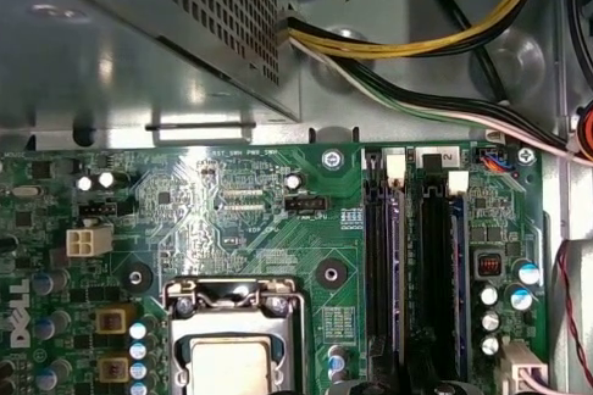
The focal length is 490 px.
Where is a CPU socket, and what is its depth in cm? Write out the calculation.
Position in the image: (239, 349)
Endpoints: (170, 357), (307, 348)
Apparent size = sqrt((307 - 170)^2 + (357 - 348)^2) = 137 px
Physical size: about 5.0 cm
Distance = focal length * physical size / apparent size = 490 * 5.0 / 137 = 17.9 cm
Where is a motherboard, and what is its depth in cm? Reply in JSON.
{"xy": [166, 288], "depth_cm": 18.0}
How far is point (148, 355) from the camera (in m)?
0.179
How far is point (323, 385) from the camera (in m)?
0.181
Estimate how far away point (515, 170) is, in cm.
18.1
